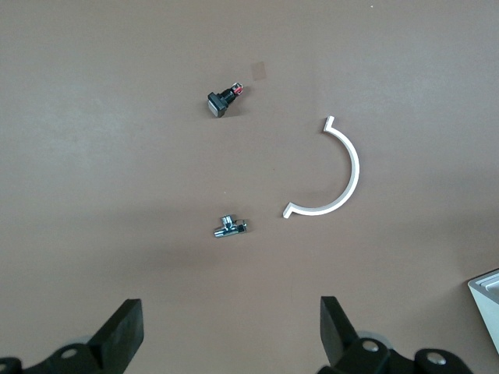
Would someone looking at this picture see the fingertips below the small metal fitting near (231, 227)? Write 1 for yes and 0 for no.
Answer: 1
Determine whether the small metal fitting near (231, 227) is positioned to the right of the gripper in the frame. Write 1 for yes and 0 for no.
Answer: 0
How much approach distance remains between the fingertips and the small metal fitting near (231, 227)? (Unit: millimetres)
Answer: 384 mm
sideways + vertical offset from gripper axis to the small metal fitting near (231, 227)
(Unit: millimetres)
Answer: 28 mm to the left, 40 mm down
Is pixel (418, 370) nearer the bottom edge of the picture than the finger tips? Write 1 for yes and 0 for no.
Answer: 1
